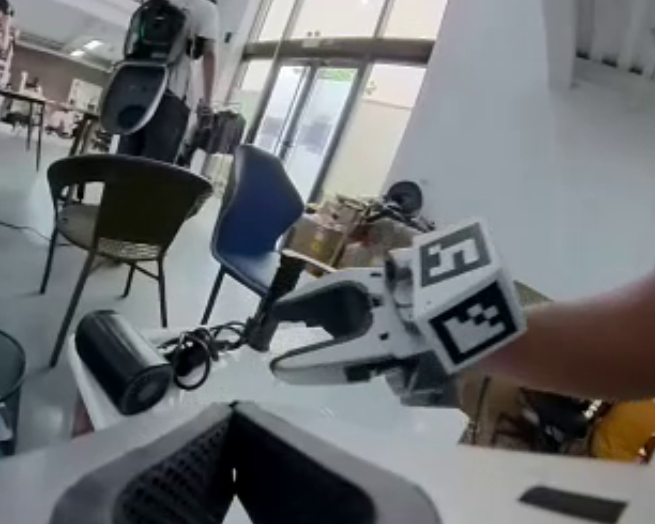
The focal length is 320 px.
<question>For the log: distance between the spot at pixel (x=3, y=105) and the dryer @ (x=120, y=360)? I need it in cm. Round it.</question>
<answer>About 624 cm, straight-line.</answer>
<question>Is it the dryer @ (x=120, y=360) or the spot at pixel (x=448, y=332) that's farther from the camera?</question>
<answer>The dryer @ (x=120, y=360) is farther.</answer>
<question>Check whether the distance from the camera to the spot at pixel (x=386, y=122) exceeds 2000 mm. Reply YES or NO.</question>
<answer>YES</answer>
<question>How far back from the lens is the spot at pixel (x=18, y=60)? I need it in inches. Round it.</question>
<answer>Close to 130 in.</answer>
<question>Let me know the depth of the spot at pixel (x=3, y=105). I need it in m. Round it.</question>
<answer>Around 3.12 m.</answer>
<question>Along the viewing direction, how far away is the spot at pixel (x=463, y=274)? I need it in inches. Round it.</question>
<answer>Roughly 9 in.</answer>
